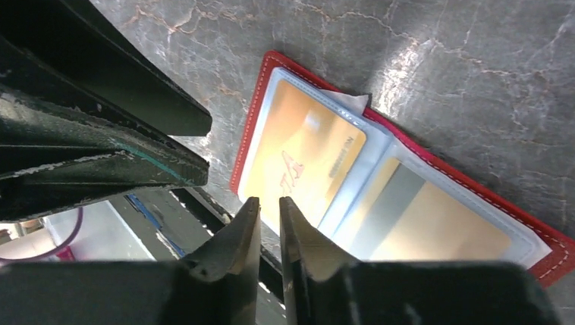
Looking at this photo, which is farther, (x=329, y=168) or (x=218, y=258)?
(x=329, y=168)

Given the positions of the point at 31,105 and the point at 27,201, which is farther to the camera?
the point at 27,201

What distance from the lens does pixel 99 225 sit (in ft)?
1.598

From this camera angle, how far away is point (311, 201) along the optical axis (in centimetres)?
18.3

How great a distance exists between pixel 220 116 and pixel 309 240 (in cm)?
15.5

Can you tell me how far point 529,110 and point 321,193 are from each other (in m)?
0.096

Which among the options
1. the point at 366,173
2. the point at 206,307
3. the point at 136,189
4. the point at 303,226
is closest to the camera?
the point at 206,307

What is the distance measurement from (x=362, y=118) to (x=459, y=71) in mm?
42

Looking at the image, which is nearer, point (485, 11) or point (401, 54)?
point (485, 11)

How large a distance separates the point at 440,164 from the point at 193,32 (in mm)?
176

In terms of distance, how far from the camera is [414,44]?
13.3 centimetres

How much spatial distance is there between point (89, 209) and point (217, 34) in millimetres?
435

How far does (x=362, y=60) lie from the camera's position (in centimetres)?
14.9

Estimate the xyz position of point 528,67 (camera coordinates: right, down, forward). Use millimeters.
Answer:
(80, -32, 112)

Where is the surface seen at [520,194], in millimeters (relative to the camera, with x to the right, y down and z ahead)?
(86, 12, 124)

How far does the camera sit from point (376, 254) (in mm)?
164

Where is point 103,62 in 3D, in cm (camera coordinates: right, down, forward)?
(-7.1, -3.9, 12.3)

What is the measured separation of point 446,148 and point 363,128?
3.5 cm

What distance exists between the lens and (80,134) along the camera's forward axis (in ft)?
0.345

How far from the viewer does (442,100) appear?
0.433 feet

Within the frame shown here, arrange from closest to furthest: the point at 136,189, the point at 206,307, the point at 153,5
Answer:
the point at 206,307 < the point at 136,189 < the point at 153,5

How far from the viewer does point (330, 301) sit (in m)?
0.037

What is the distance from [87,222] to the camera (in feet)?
1.747
